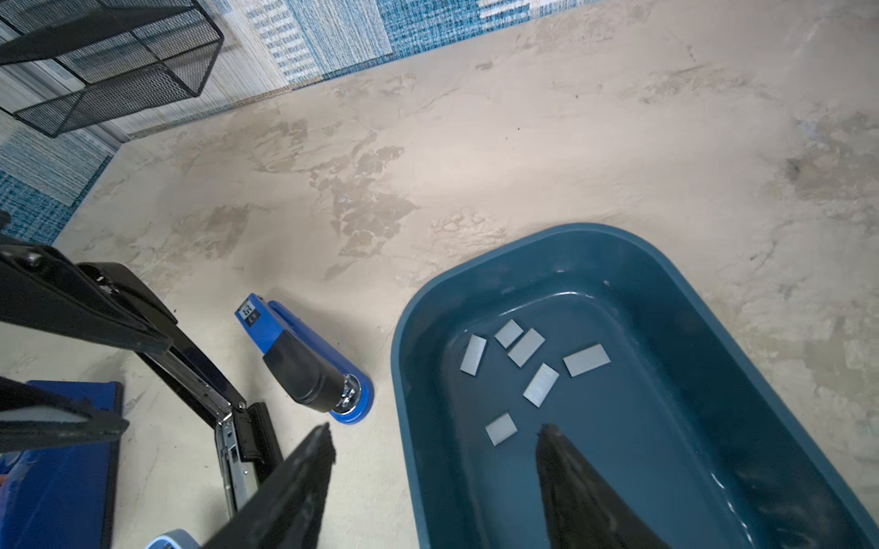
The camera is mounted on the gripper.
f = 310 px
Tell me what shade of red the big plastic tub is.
The big plastic tub isn't red; it is a dark teal blue.
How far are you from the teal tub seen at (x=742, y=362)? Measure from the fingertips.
Around 5.7 inches
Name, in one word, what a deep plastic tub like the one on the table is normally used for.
Storage
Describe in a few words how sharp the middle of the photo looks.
Mostly sharp and clear
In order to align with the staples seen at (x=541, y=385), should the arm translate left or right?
Right
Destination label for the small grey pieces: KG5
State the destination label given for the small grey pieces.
KG5
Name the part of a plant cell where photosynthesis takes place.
The chloroplast
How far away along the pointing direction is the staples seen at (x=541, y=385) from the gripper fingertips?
Around 3.6 inches
